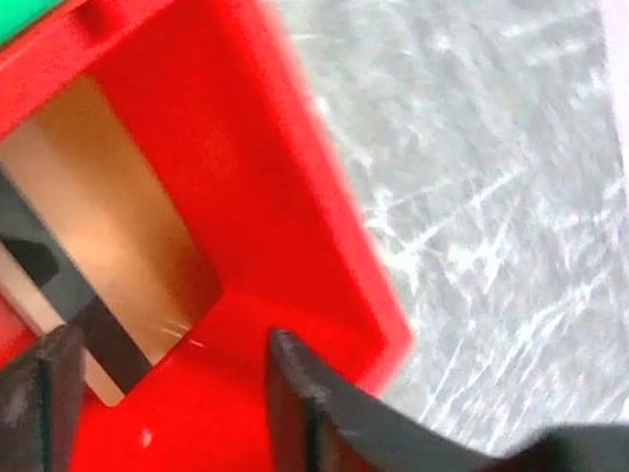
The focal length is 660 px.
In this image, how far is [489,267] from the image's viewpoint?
0.358 metres

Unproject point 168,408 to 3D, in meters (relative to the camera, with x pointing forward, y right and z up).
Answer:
(0.188, -0.043, -0.051)

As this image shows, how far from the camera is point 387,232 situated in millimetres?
295

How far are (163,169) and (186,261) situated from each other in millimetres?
33

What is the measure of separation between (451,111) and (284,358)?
0.221m

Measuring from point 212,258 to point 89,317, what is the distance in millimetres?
44

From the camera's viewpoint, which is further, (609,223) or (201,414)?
(609,223)

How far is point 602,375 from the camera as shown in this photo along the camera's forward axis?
1.563ft

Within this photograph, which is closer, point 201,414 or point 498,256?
point 201,414

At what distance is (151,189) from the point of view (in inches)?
7.64

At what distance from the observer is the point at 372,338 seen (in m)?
0.178

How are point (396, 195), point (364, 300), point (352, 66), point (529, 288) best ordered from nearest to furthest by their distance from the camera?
1. point (364, 300)
2. point (352, 66)
3. point (396, 195)
4. point (529, 288)

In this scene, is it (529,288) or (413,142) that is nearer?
(413,142)

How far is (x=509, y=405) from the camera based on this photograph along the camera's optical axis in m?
0.396

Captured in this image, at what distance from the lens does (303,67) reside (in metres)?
0.248

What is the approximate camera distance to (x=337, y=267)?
16.6 cm

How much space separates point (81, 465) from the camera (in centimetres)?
17.8

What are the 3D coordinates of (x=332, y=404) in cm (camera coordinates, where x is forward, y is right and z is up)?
(9.6, 0.2, -2.4)

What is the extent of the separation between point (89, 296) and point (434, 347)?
0.198 m

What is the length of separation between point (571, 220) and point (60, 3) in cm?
36.2

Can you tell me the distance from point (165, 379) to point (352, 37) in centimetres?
15.0

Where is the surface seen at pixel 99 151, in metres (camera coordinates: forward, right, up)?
(0.180, -0.060, 0.024)

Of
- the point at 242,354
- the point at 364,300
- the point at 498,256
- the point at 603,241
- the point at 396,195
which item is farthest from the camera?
the point at 603,241
